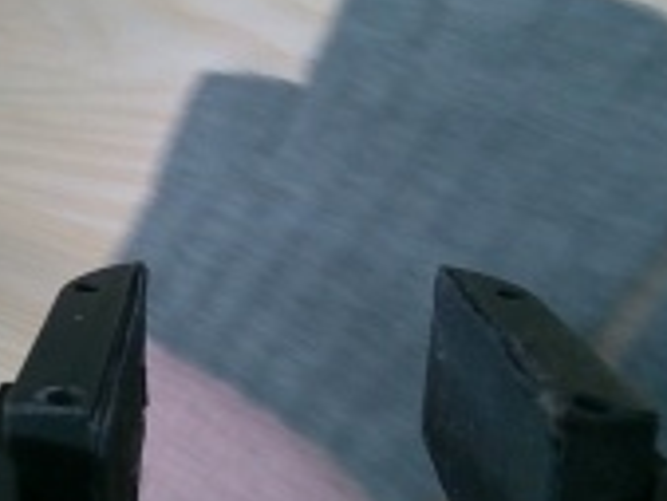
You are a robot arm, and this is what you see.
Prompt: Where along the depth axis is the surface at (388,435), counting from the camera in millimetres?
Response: 153

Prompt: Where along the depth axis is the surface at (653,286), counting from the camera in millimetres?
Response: 153

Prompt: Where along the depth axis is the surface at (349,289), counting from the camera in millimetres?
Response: 167

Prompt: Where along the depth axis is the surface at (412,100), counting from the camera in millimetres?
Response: 182

